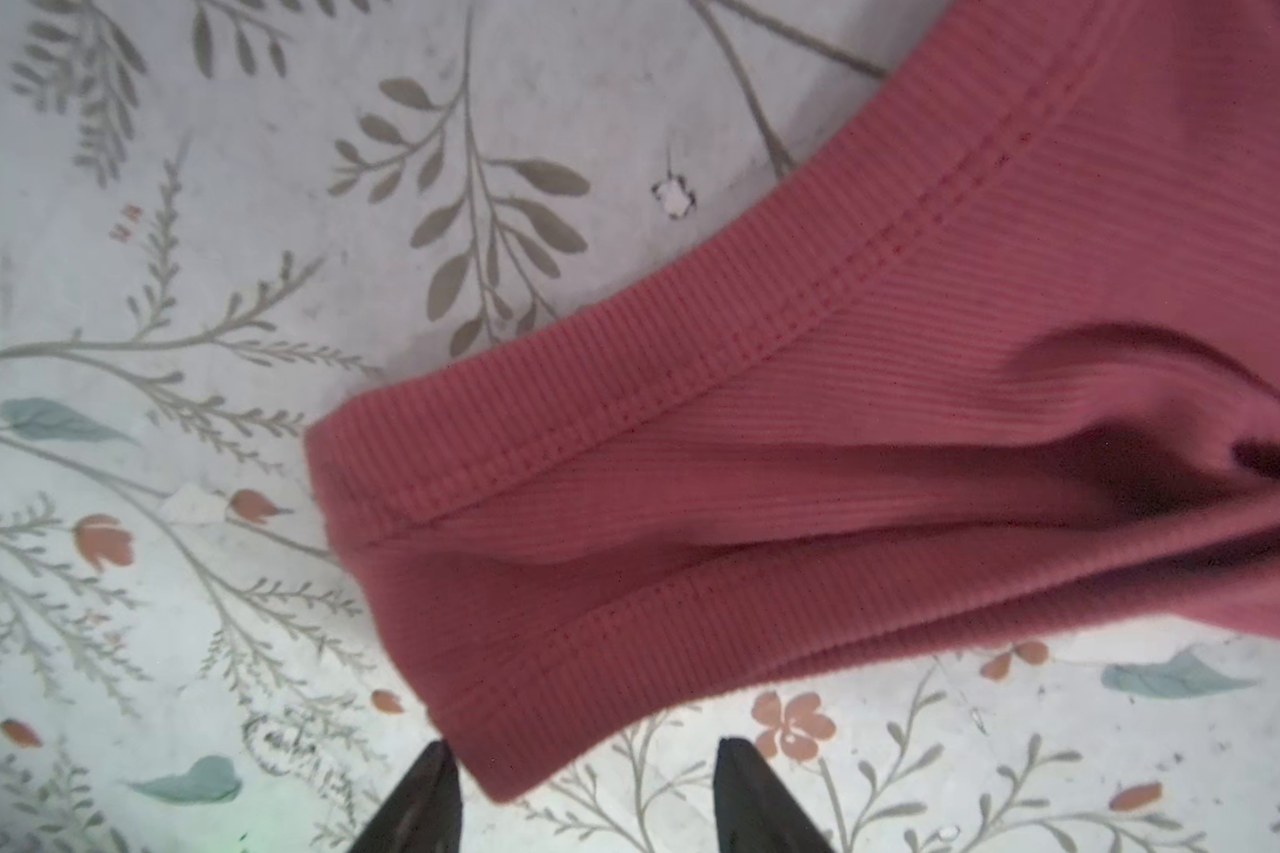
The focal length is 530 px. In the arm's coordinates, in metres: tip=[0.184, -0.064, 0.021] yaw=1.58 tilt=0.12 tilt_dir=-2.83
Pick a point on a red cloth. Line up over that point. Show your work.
Red cloth: pixel (999, 397)
Where the gripper would land: (589, 757)
Offset right in the picture ≈ 0.067 m
Offset up in the picture ≈ 0.061 m
Picture right, in the arm's axes = (cos(yaw), sin(yaw)) = (cos(1.58), sin(1.58)) = (-0.009, 1.000)
Picture up, in the arm's axes = (-sin(yaw), cos(yaw)) = (-1.000, -0.009)
Move = offset right × picture right + offset up × picture up = 0.067 × (-0.009, 1.000) + 0.061 × (-1.000, -0.009) = (-0.062, 0.066) m
New position = tip + move = (0.184, -0.064) + (-0.062, 0.066) = (0.122, 0.002) m
Distance to move = √((-0.062)² + 0.066²) = 0.091 m
Lined up before moving (within 0.02 m)? 0.091 ≥ 0.02, so no
